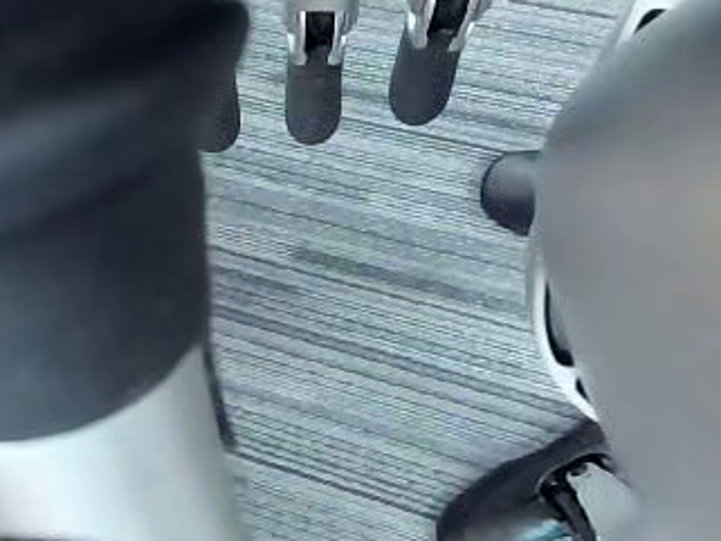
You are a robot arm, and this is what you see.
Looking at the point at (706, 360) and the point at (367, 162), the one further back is the point at (367, 162).
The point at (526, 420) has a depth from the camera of five hundred eighty-seven millimetres.
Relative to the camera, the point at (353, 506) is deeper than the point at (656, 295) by four hundred fifty-three millimetres.
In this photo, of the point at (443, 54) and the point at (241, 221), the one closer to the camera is the point at (443, 54).
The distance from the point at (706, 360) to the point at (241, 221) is four hundred eighty-eight millimetres.
